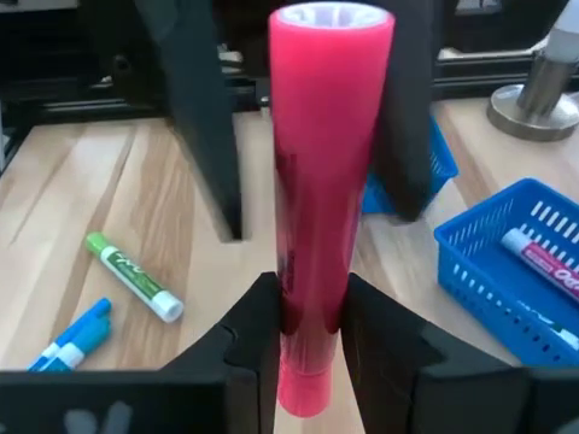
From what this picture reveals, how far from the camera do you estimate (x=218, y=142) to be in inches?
2.52

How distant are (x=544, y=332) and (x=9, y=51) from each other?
291mm

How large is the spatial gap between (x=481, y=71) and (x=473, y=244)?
32.2 cm

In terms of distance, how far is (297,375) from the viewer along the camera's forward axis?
0.331ft

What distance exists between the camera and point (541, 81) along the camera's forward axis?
0.440m

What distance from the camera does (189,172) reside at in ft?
1.396

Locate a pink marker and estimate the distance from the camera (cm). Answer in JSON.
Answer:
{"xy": [321, 181], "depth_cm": 6.6}

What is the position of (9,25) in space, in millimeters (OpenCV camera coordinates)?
(-77, -52, 103)

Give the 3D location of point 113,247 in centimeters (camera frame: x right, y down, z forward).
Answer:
(-15.3, 2.7, 33.3)

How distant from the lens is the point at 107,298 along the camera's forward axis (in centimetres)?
31.7

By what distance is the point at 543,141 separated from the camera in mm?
450

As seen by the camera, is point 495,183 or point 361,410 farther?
point 495,183

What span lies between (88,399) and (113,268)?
31.4cm

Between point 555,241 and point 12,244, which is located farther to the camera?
point 12,244

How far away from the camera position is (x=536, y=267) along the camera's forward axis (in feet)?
1.049

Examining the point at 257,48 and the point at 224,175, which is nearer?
the point at 224,175

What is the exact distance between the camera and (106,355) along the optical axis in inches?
11.16

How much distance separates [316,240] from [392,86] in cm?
3.1
